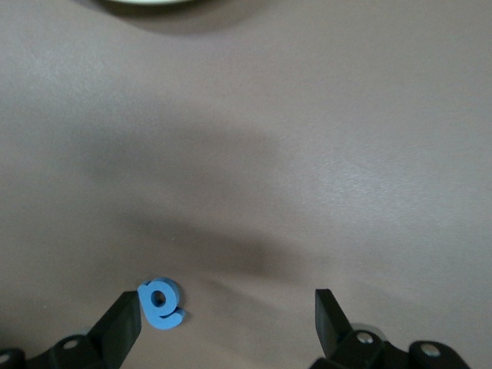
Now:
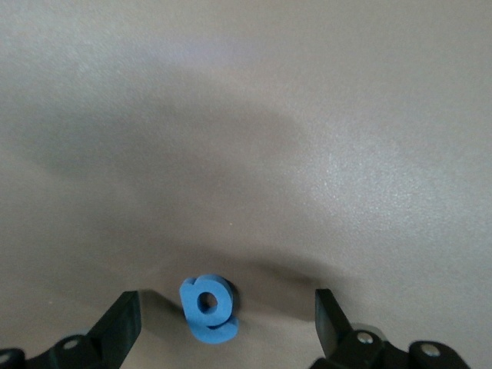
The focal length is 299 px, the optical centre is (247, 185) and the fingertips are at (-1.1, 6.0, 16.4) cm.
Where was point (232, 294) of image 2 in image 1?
[178, 291]
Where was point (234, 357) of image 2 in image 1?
[180, 337]
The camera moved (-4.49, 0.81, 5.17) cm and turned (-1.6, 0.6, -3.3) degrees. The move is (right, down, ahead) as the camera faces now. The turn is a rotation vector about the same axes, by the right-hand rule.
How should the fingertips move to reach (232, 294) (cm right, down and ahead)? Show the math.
Same point in image 1: (178, 291)
Lens distortion: small
With the camera's turn undone = (178, 291) rotated by (1.6, -0.6, 3.3) degrees = (170, 278)
Shift in x = 170 − 232 = -62 px
Pixels from centre = 170 − 247 = -77 px
Depth = (focal length × move right − pixels from centre × move ahead) ÷ shift = (299 × (-4.49) − (-77) × 5.17) ÷ (-62) = (-1342.51 − (-398.09)) ÷ (-62) = -944.42 ÷ (-62) = 15.2 cm
Right of the camera = (x − centre x) × depth ÷ focal length = (232 − 247) × 15.2 ÷ 299 = -0.8 cm
Down from the camera = (y − centre y) × depth ÷ focal length = (294 − 185) × 15.2 ÷ 299 = 5.5 cm
Offset = (right, down, depth) − fingertips = (-0.8, 5.5, 15.2) − (-1.1, 6.0, 16.4) = (0.3, -0.5, -1.2) cm
If I closed now, would that point be between the fingertips? yes
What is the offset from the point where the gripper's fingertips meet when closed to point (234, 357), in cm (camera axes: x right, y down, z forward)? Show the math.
Same point in image 1: (180, 337)
Lens distortion: small
With the camera's turn undone = (180, 337) rotated by (1.6, -0.6, 3.3) degrees = (169, 323)
Shift in x = 169 − 234 = -65 px
Pixels from centre = 169 − 247 = -78 px
Depth = (focal length × move right − pixels from centre × move ahead) ÷ shift = (299 × (-4.49) − (-78) × 5.17) ÷ (-65) = (-1342.51 − (-403.26)) ÷ (-65) = -939.25 ÷ (-65) = 14.4 cm
Right of the camera = (x − centre x) × depth ÷ focal length = (234 − 247) × 14.4 ÷ 299 = -0.6 cm
Down from the camera = (y − centre y) × depth ÷ focal length = (357 − 185) × 14.4 ÷ 299 = 8.3 cm
Offset = (right, down, depth) − fingertips = (-0.6, 8.3, 14.4) − (-1.1, 6.0, 16.4) = (0.5, 2.3, -2.0) cm
If I closed now, would that point be between the fingertips? no
